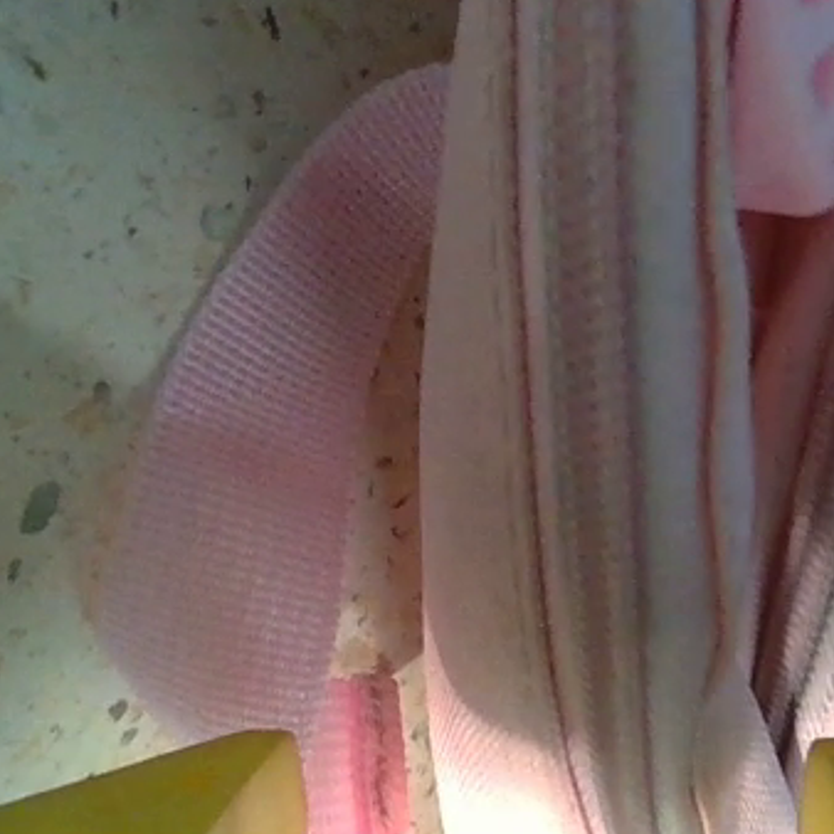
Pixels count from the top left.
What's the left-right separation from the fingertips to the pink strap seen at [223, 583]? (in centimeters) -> Roughly 4.0 centimeters left for the pink strap seen at [223, 583].
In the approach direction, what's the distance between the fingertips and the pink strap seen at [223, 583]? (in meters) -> Estimated 0.027 meters.
